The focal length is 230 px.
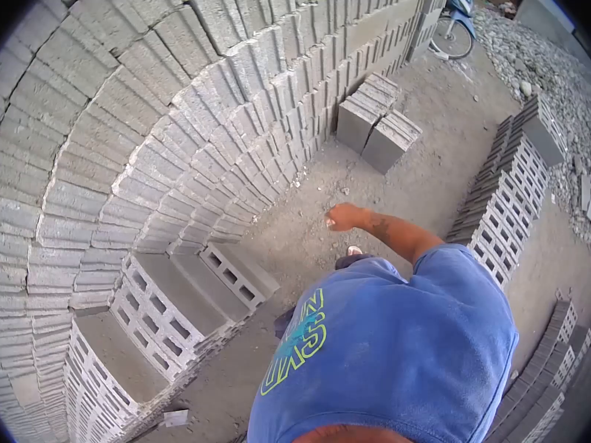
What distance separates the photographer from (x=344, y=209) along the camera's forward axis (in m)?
0.583

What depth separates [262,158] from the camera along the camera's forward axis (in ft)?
3.302

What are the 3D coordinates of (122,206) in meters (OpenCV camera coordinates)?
(-0.536, -0.056, 0.554)

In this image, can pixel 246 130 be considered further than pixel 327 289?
Yes

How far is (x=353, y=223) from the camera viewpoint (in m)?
0.558

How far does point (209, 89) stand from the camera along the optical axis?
0.523 meters

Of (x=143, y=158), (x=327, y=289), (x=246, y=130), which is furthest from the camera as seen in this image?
(x=246, y=130)

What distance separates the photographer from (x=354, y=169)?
142.7 centimetres

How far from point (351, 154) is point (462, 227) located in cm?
84.6

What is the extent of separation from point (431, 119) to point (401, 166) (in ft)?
1.610

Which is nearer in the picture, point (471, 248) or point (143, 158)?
point (143, 158)

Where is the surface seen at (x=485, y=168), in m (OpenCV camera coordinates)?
(1.375, -0.413, 1.183)

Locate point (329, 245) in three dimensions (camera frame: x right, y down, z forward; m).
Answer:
(0.211, 0.146, 1.378)

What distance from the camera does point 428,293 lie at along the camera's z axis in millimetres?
170

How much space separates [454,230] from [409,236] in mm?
1093

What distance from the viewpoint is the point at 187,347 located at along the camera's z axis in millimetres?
597

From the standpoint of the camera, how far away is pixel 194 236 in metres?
0.972

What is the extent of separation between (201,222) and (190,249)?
0.553ft

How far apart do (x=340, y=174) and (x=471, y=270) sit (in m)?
1.298

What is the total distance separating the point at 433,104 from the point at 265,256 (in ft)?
5.633

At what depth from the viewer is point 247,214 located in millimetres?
1355

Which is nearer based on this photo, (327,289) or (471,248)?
(327,289)

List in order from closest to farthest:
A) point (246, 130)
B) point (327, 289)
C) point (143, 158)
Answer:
point (327, 289)
point (143, 158)
point (246, 130)
